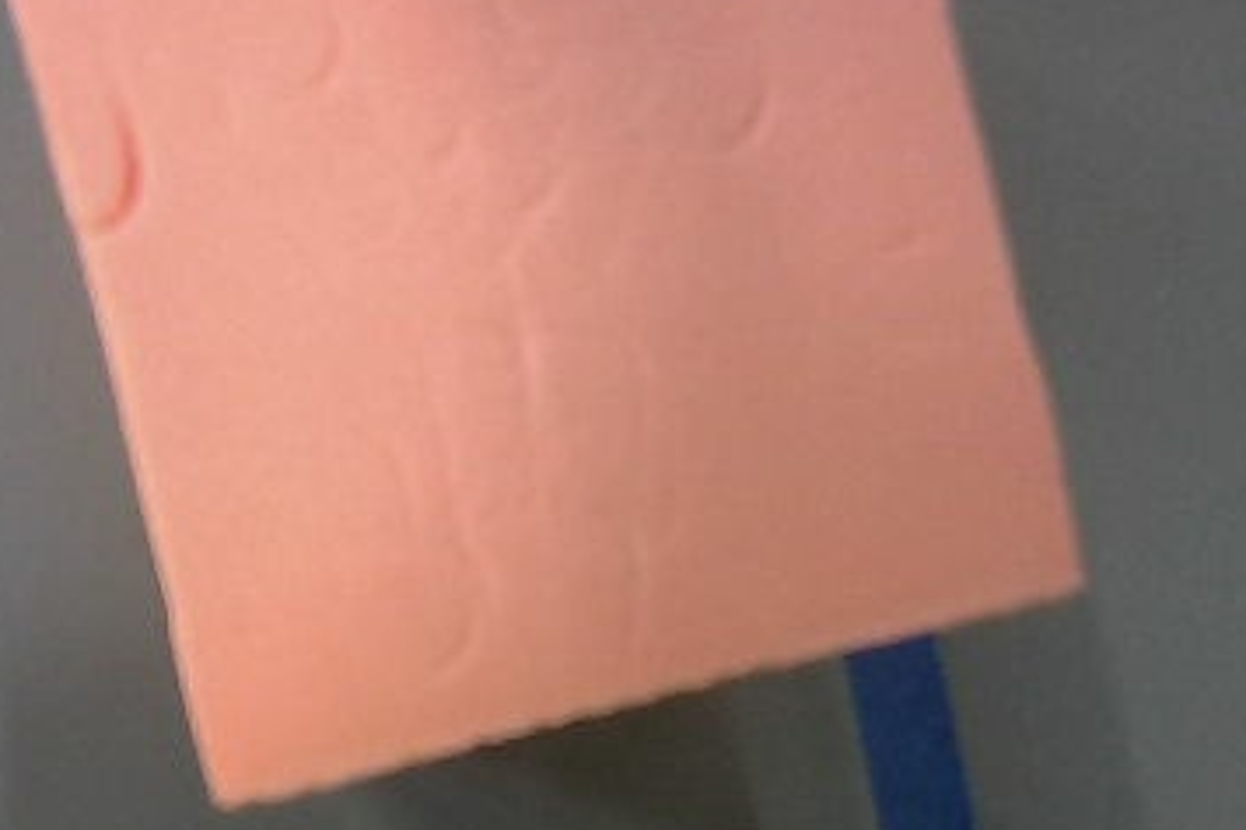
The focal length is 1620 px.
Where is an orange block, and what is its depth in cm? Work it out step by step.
Pixel: (505, 103)
Opposite edges: (103, 325), (966, 109)
Apparent size = sqrt((966 - 103)^2 + (325 - 109)^2) = 890 px
Physical size: about 6.3 cm
Depth = focal length * physical size / apparent size = 1620 * 6.3 / 890 = 11.5 cm
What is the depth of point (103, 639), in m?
0.163
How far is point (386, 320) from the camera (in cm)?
11.2
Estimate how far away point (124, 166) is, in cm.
11.1
